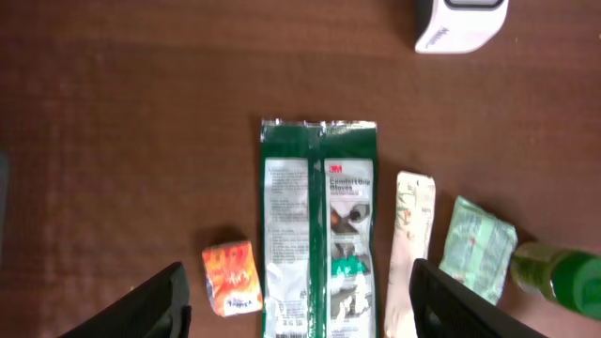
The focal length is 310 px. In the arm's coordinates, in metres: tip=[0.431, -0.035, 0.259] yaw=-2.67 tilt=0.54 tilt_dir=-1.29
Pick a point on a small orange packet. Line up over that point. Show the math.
Small orange packet: at (232, 278)
Spot straight below the gripper: (274, 215)
Gap right in the image ≈ -0.045 m
Gap up in the image ≈ -0.067 m
Image right, in the arm's axes = (cos(yaw), sin(yaw)) = (cos(-2.67), sin(-2.67)) = (-0.891, -0.454)
Image up, in the arm's axes = (-sin(yaw), cos(yaw)) = (0.454, -0.891)
Move = gap right × image right + gap up × image up = -0.045 × (-0.891, -0.454) + (-0.067) × (0.454, -0.891) = (0.010, 0.080) m
Goal = tip + move = (0.431, -0.035) + (0.010, 0.080) = (0.441, 0.045) m
Distance to move = √(0.010² + 0.080²) = 0.081 m
Already lined up (within 0.02 m)? 0.081 ≥ 0.02, so no
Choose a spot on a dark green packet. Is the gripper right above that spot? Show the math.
Dark green packet: at (317, 155)
Spot straight below the gripper: (274, 215)
Gap right in the image ≈ 0.049 m
Gap up in the image ≈ 0.070 m
Image right, in the arm's axes = (cos(yaw), sin(yaw)) = (cos(-2.67), sin(-2.67)) = (-0.891, -0.454)
Image up, in the arm's axes = (-sin(yaw), cos(yaw)) = (0.454, -0.891)
Move = gap right × image right + gap up × image up = 0.049 × (-0.891, -0.454) + 0.070 × (0.454, -0.891) = (-0.012, -0.085) m
Goal = tip + move = (0.431, -0.035) + (-0.012, -0.085) = (0.419, -0.120) m
Distance to move = √((-0.012)² + (-0.085)²) = 0.086 m
Lined up (within 0.02 m)? 0.086 ≥ 0.02, so no
